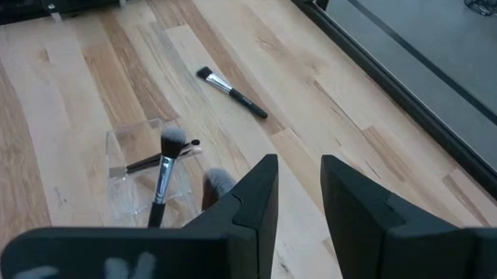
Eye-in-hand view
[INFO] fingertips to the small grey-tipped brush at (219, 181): 5.2 inches
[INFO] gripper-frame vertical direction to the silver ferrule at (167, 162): down
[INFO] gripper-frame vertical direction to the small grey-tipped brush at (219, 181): down
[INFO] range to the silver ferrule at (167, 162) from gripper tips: 7.1 inches
